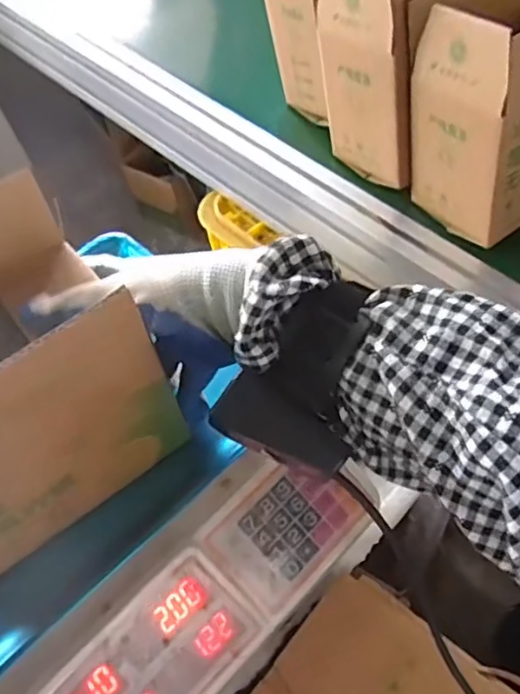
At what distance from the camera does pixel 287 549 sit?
43.7cm

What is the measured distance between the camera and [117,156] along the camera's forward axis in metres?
1.169

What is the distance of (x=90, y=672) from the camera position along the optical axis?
1.262 feet

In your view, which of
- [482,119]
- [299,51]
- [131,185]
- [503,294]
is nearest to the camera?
[482,119]

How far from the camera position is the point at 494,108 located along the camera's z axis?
44.3cm

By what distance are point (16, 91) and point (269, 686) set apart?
119.8 cm

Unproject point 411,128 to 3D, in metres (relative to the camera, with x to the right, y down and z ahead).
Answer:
(0.133, -0.188, 0.536)

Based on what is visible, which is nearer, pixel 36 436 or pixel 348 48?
pixel 36 436

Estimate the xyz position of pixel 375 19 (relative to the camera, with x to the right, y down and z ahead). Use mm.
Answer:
(93, -255, 497)

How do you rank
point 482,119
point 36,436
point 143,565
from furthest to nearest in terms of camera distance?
point 482,119, point 143,565, point 36,436

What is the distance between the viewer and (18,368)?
0.282m

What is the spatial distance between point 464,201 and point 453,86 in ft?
0.308

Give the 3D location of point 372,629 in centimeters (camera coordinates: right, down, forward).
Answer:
(8.2, 20.6, 41.7)

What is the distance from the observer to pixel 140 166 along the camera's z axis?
1.124 meters

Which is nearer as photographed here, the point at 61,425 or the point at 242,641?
the point at 61,425

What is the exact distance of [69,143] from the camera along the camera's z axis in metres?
1.244

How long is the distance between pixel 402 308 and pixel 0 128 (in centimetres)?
118.8

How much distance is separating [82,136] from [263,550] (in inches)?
39.14

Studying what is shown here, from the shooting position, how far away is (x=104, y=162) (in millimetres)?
1204

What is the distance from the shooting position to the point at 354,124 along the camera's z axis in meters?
0.584

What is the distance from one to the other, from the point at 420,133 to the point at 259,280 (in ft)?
1.043

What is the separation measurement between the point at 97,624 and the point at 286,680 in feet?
0.450
